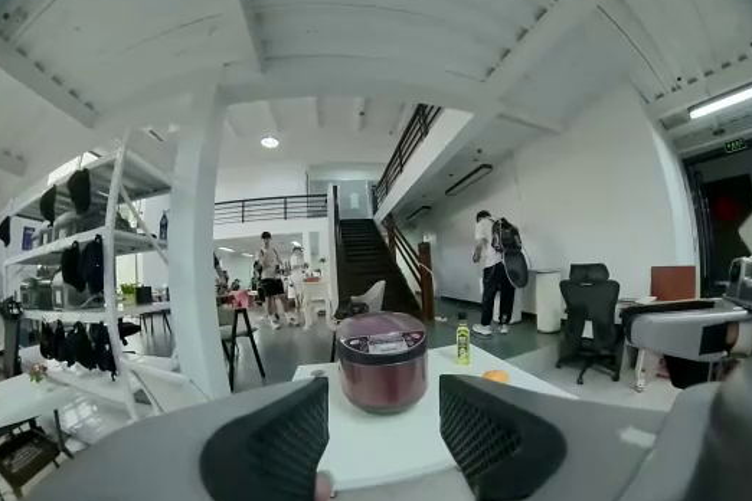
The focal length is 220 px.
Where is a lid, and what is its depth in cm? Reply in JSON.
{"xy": [381, 337], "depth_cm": 51.1}
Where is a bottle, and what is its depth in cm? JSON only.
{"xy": [464, 356], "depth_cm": 76.5}
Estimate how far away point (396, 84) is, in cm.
139.5
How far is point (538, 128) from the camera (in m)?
2.134
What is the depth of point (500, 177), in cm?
311.2
